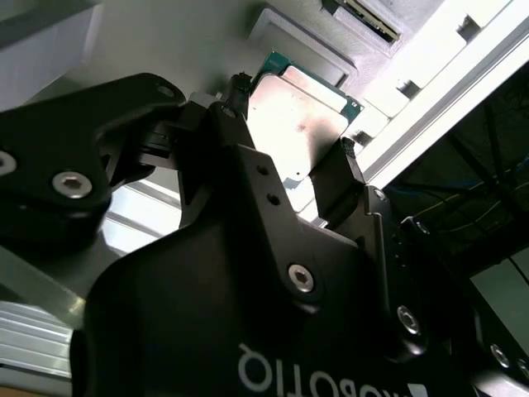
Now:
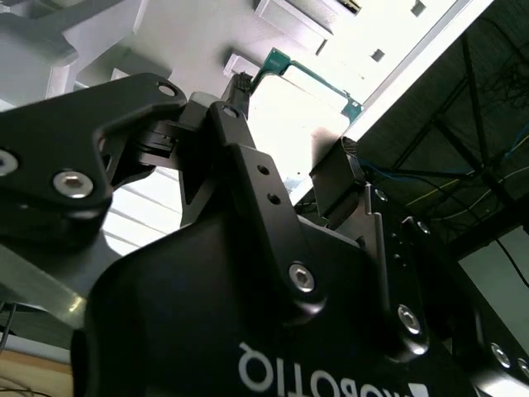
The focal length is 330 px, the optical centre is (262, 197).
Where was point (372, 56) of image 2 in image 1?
[404, 92]
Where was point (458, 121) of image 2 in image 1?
[467, 132]
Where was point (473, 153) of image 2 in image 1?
[482, 164]
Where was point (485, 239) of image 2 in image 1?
[496, 256]
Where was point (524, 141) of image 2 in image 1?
out of view
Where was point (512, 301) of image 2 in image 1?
[525, 324]
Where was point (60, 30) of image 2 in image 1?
out of view
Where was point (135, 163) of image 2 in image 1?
on the gripper
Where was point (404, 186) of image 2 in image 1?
[410, 198]
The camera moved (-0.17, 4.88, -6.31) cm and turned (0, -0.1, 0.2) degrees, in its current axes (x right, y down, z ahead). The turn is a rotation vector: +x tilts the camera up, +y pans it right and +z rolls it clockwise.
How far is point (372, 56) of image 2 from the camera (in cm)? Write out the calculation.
Same point in image 1: (404, 92)
Lens distortion: small
With the camera's turn undone = (404, 92) rotated by (0, 0.1, -0.2) degrees = (404, 91)
Disparity in y = 91 - 56 = 35 px
Pixels from centre = 91 - 197 = -106 px
Depth = (focal length × move down - pixels from centre × move ahead) / disparity = (330 × 4.88 - (-106) × (-6.31)) / 35 = (1610.4 - 668.86) / 35 = 941.54 / 35 = 26.9 cm
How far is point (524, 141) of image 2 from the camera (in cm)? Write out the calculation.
Same point in image 1: out of view, so can't triangulate
Depth by eye ≈ 124.4 cm
